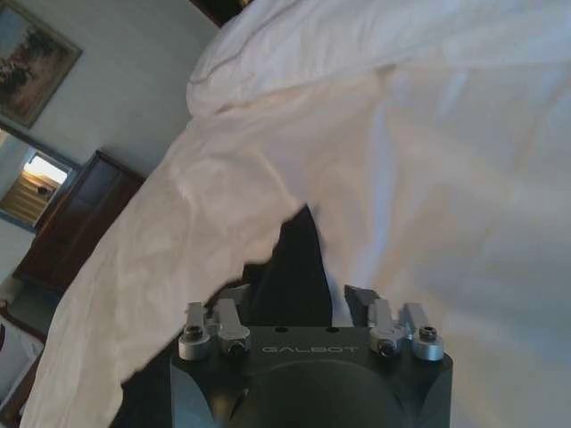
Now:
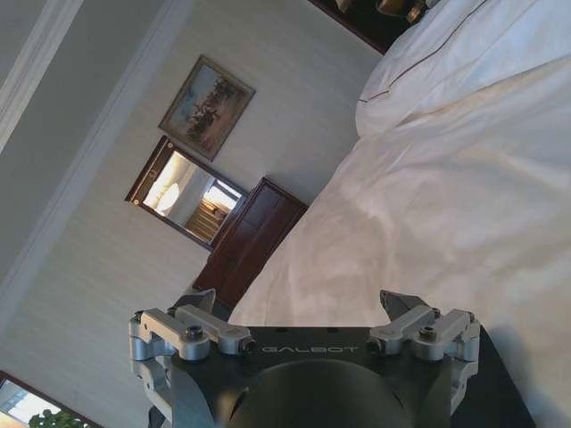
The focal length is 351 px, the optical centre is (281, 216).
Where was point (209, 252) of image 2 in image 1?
[33, 234]
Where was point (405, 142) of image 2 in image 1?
[214, 132]
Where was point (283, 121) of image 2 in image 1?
[118, 88]
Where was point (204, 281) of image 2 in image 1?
[29, 267]
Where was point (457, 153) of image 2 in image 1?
[241, 149]
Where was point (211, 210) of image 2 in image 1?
[35, 186]
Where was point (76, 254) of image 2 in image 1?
out of view
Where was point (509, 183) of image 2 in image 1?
[261, 178]
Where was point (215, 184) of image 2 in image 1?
[38, 154]
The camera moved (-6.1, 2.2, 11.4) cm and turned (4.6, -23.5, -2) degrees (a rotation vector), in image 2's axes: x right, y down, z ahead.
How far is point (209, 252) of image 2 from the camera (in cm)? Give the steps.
Match in image 1: (33, 234)
Lens distortion: small
With the camera's turn undone = (33, 234) rotated by (-4.6, 23.5, 2) degrees = (206, 252)
Disparity in x = 206 - 209 = -3 px, too small to triangulate
Estimated depth: about 350.1 cm
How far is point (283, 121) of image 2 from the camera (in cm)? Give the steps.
Match in image 1: (118, 88)
Lens distortion: small
With the camera's turn undone = (118, 88) rotated by (-4.6, 23.5, 2) degrees = (278, 127)
Disparity in y = 127 - 121 = 6 px, too small to triangulate
Estimated depth: about 334.9 cm
